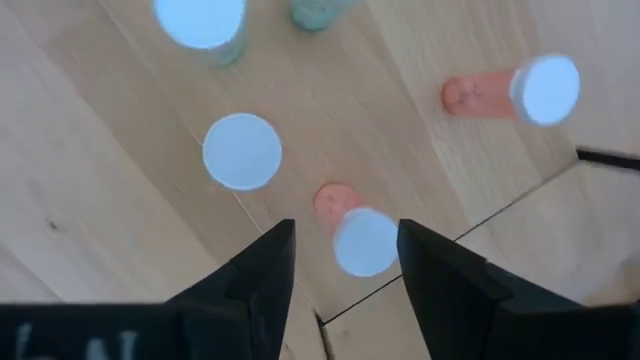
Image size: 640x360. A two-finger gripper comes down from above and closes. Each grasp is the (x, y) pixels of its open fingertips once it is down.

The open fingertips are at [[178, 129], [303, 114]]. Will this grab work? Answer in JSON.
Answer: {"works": true}

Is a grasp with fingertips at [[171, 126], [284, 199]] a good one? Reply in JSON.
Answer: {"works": true}

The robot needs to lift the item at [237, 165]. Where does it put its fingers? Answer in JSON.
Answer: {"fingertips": [[187, 125], [300, 160]]}

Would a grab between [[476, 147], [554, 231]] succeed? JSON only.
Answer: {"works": false, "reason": "finger_hits_object"}

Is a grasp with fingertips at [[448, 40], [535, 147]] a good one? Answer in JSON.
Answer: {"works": true}

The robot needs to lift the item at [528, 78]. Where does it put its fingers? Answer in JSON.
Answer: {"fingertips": [[494, 143], [499, 41]]}

